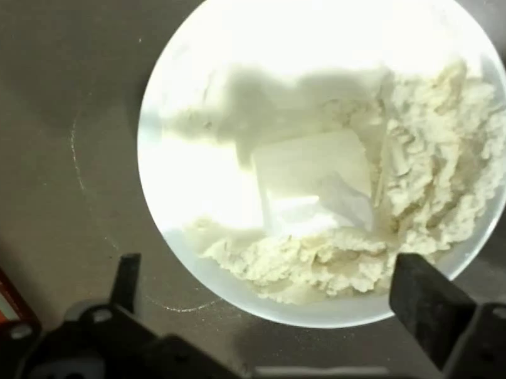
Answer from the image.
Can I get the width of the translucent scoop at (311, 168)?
48mm
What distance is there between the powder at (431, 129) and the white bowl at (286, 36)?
70mm
